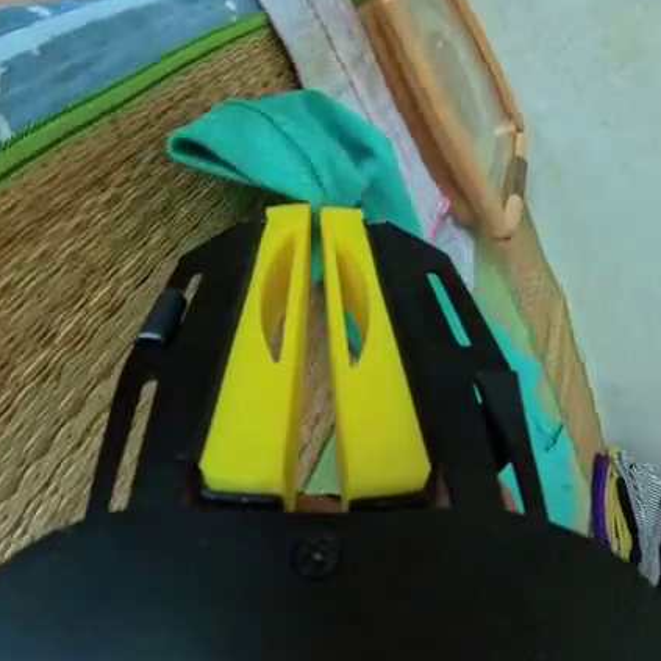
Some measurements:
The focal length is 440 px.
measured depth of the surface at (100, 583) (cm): 5.0
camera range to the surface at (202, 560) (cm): 5.4
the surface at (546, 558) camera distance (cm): 5.5
